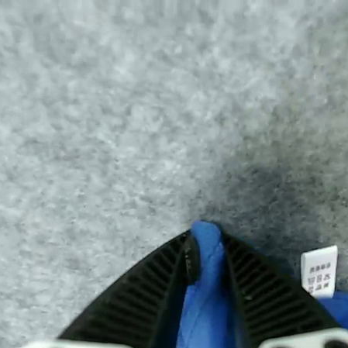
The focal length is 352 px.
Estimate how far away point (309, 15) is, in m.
0.09
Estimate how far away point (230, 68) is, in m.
0.10
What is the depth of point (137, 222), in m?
0.13
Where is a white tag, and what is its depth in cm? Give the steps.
Location: (318, 271)
Opposite edges: (301, 271), (335, 271)
Size in pixels = 335 − 301 = 34 px
Real size ≈ 1.3 cm
Depth = focal length × real size ÷ size in pixels = 352 × 1.3 ÷ 34 = 13.5 cm
